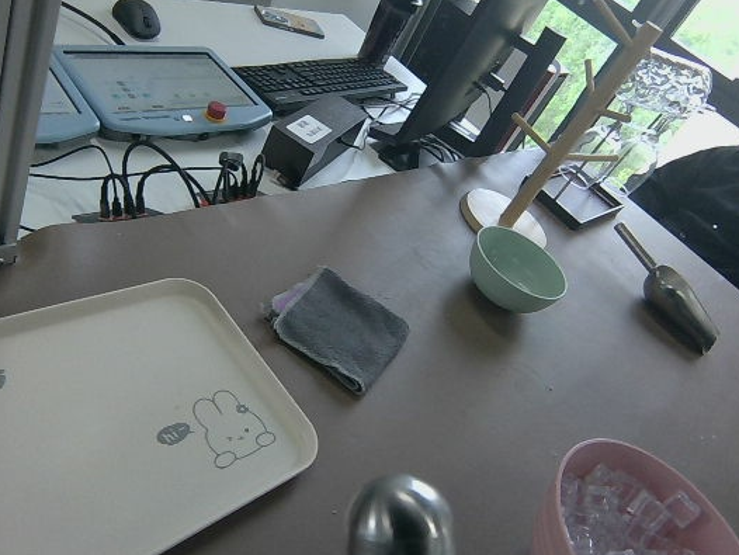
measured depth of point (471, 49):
0.952 m
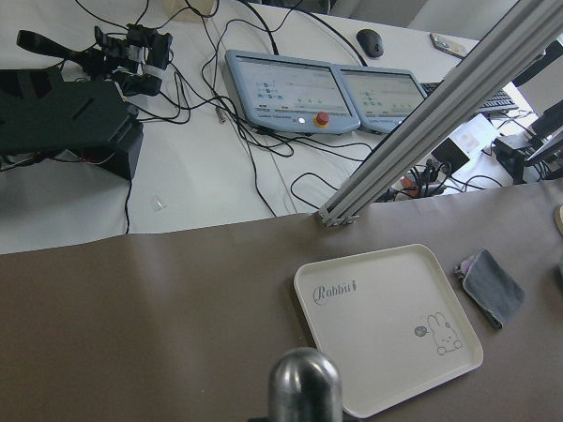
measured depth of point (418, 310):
0.714 m
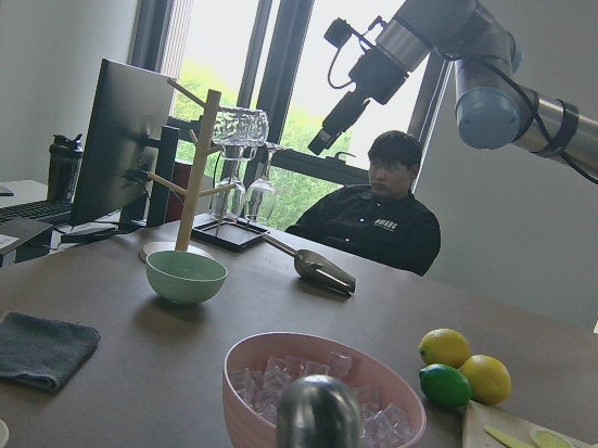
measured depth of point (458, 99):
0.777 m
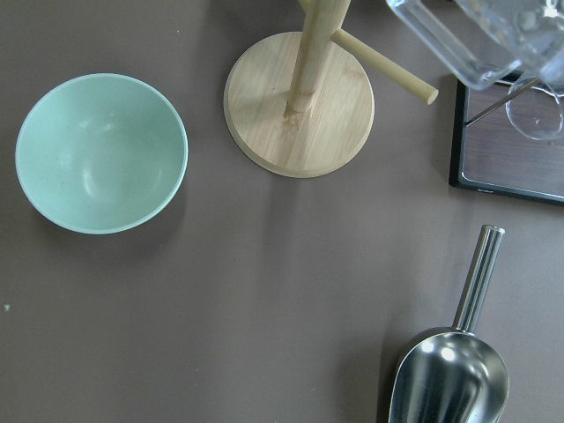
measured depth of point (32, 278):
0.360 m
